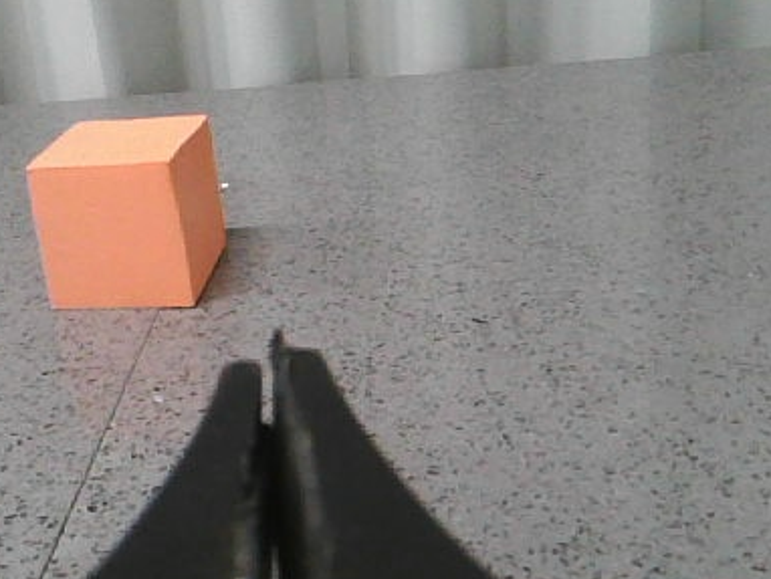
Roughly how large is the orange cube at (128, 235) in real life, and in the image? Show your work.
True size ~ 8.1 cm
Opposite edges: (121, 120), (133, 307)
Apparent size = sqrt((133 - 121)**2 + (307 - 120)**2) = 187 px
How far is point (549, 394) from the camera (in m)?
0.310
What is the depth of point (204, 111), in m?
0.666
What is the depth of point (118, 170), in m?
0.380
